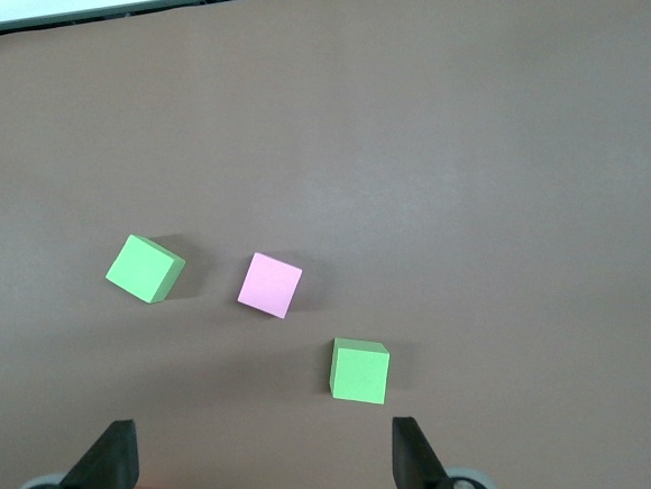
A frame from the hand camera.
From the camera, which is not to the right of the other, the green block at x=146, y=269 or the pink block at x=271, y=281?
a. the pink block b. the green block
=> b
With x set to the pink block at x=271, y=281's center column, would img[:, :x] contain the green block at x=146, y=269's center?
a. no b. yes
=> b
